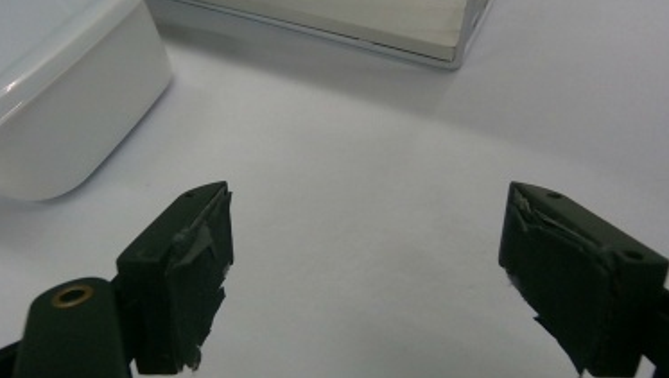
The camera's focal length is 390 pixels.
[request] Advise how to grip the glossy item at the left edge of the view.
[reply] Grip it gently but firmly, since the smooth surface may slip.
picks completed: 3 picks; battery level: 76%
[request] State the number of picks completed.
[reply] 3 picks
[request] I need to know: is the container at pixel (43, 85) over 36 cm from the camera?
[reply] no
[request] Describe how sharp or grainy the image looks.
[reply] Slightly soft and a bit grainy.
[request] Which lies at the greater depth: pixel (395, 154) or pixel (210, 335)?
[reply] Pixel (395, 154).
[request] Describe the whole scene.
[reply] Two dark gripper fingers with worn, ragged pads are open above a plain white surface. A glossy white object with rounded corners is partly in view at the upper left, and a pale panel with a shiny edge is cut off at the top. The area between the fingers is empty.
